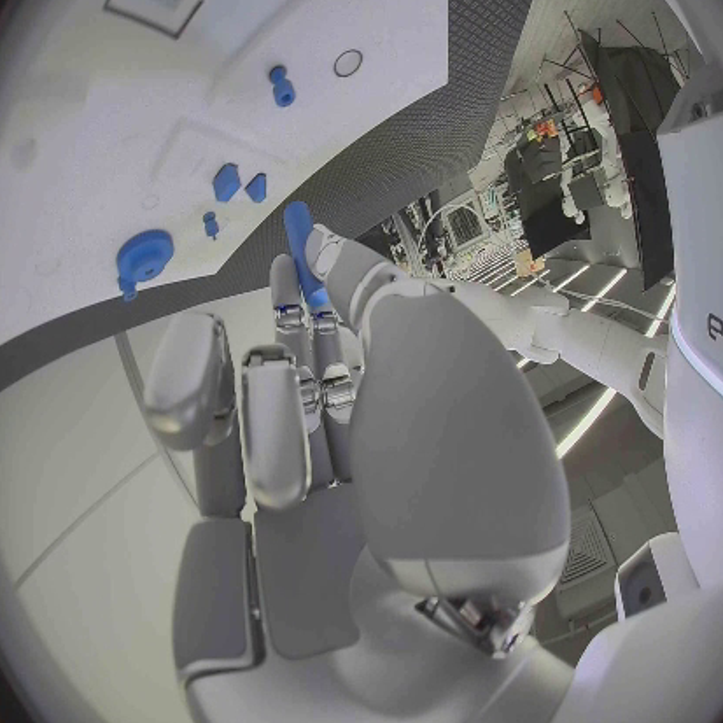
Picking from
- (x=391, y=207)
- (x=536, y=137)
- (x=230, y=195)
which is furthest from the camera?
(x=536, y=137)

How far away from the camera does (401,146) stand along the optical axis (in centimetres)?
26.6

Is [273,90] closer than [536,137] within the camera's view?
Yes

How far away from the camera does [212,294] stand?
16.96 inches

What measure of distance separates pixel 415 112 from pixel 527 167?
1840 millimetres

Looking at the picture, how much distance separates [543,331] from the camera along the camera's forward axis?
0.350 metres

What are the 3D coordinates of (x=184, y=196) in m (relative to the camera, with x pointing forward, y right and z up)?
(0.153, -0.157, 0.111)

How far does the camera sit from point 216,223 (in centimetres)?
19.2

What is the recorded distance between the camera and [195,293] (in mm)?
367

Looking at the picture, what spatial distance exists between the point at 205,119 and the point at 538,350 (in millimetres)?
518

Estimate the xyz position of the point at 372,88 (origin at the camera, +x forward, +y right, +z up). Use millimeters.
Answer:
(144, 6, 183)

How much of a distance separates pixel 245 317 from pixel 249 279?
0.598 metres

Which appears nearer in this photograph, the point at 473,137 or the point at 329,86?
the point at 329,86

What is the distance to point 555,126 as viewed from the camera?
3.149ft

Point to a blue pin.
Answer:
(296,237)

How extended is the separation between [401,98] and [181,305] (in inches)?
17.83

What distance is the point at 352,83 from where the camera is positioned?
132 millimetres

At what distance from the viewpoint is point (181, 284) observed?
301 millimetres
